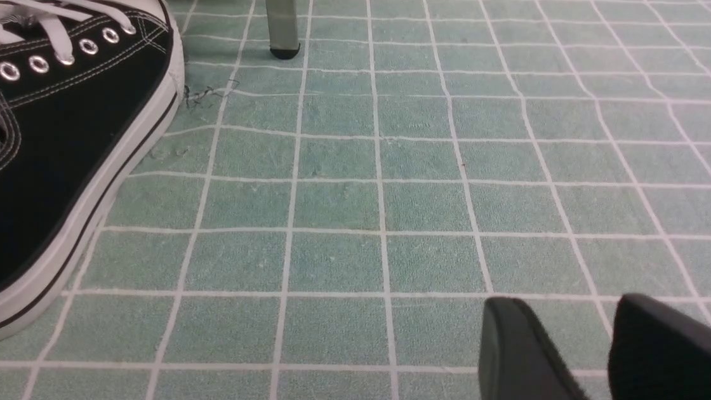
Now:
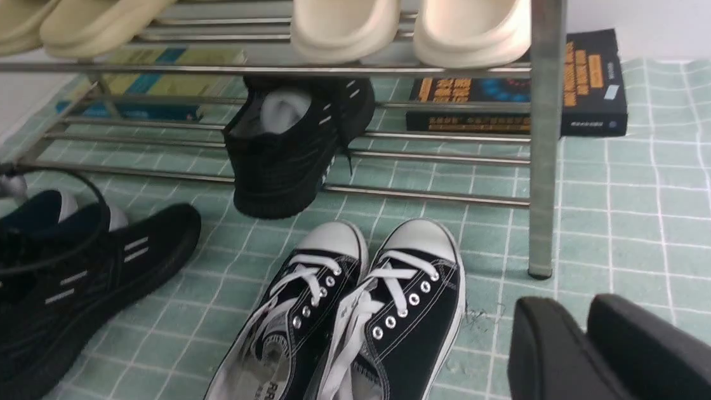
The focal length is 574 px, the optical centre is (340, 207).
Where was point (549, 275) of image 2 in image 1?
[295, 50]
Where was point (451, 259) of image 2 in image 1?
[159, 17]
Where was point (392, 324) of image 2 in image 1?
[41, 67]
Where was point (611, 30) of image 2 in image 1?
out of view
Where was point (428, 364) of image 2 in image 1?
[110, 128]
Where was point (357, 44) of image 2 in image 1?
out of view
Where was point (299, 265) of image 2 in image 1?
out of view
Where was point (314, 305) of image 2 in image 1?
out of view
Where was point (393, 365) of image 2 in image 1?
[35, 112]
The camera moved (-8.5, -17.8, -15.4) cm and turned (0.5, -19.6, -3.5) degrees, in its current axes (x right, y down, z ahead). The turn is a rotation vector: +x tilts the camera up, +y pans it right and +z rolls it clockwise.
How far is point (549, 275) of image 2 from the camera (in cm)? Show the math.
In image 1: (295, 50)
Lens distortion: small
With the camera's turn undone = (295, 50) rotated by (-0.5, 19.6, 3.5) degrees = (505, 54)
Parallax in y = 54 − 275 = -221 px
Pixels from centre = 54 − 207 = -153 px
Depth = (focal length × move down − pixels from centre × move ahead) ÷ parallax = (574 × (-17.8) − (-153) × (-15.4)) ÷ (-221) = (-10217.2 − 2356.2) ÷ (-221) = -12573.4 ÷ (-221) = 56.9 cm
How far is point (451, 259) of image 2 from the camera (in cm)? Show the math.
In image 1: (159, 17)
Lens distortion: small
With the camera's turn undone = (159, 17) rotated by (-0.5, 19.6, 3.5) degrees = (372, 26)
Parallax in y = 26 − 259 = -233 px
Pixels from centre = 26 − 207 = -181 px
Depth = (focal length × move down − pixels from centre × move ahead) ÷ parallax = (574 × (-17.8) − (-181) × (-15.4)) ÷ (-233) = (-10217.2 − 2787.4) ÷ (-233) = -13004.6 ÷ (-233) = 55.8 cm
